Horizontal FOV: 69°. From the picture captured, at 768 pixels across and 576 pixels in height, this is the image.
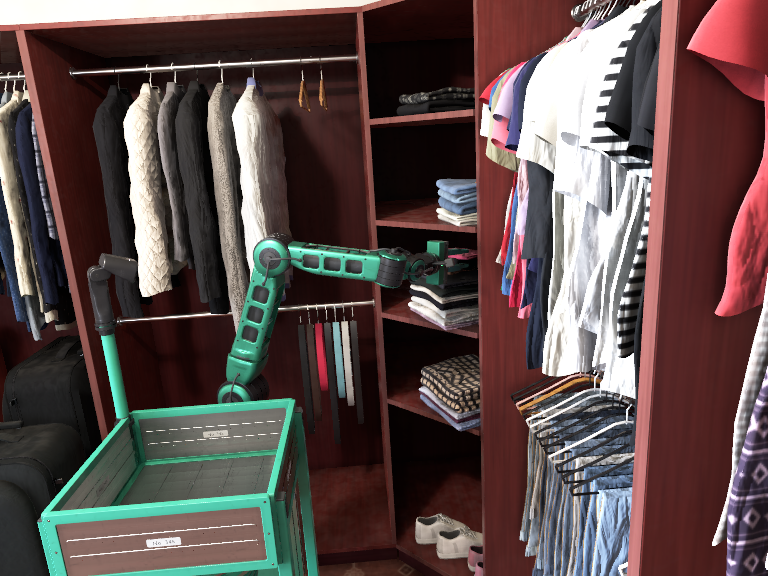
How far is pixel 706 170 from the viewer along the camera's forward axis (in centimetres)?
64.4

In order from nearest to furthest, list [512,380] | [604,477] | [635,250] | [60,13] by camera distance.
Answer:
[635,250] → [604,477] → [512,380] → [60,13]

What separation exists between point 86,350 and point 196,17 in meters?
1.203

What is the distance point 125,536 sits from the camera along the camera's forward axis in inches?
44.59

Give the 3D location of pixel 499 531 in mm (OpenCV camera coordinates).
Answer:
(396, 834, 1915)

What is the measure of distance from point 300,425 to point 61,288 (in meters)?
1.172

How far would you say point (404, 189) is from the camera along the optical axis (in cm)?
251.7

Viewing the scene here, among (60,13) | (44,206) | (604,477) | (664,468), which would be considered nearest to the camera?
(664,468)

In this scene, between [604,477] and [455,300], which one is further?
[455,300]

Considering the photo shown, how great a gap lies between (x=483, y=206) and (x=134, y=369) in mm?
1652

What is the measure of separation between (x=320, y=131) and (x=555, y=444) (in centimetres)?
163.3

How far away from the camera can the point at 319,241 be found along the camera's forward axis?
8.383 feet

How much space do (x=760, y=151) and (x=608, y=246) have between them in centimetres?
33.5

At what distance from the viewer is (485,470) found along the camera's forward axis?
1.852 metres

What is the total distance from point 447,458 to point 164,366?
1477 mm

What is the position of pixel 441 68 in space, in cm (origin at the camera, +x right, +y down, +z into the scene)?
(24.6, -94.1, 239.6)

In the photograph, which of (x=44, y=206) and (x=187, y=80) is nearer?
(x=44, y=206)

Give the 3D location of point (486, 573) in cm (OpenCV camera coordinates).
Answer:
(35.9, 99.9, 195.6)

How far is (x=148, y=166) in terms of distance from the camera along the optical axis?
1.890 meters

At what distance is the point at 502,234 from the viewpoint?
165.3 cm

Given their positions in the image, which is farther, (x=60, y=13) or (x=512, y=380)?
(x=60, y=13)

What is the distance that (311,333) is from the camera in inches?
90.66

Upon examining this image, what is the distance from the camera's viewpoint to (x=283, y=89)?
238.1 cm
